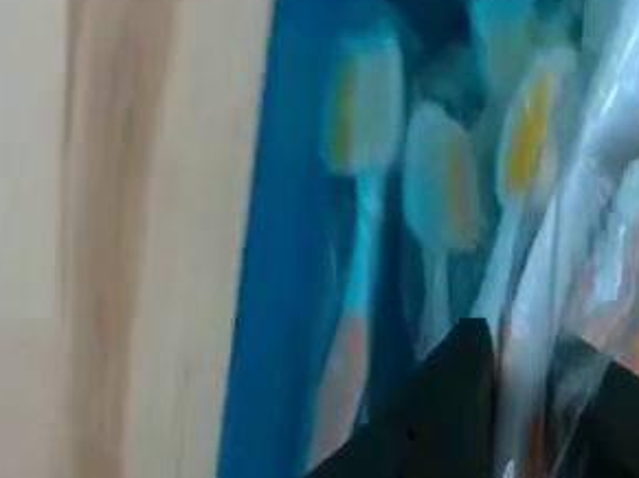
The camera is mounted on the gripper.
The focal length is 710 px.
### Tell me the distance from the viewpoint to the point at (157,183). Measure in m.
0.173

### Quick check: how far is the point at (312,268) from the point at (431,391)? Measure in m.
0.093

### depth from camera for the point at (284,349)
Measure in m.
0.177

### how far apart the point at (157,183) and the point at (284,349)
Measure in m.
0.049

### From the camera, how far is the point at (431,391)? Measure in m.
0.080

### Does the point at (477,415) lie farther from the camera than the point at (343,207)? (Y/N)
N

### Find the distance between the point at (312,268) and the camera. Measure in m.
0.171

